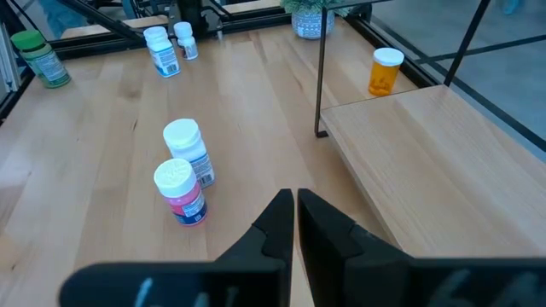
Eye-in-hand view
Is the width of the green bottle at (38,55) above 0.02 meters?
yep
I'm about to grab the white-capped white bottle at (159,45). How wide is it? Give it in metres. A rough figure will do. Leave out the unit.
0.04
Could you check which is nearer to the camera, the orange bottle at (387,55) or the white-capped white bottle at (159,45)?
orange bottle
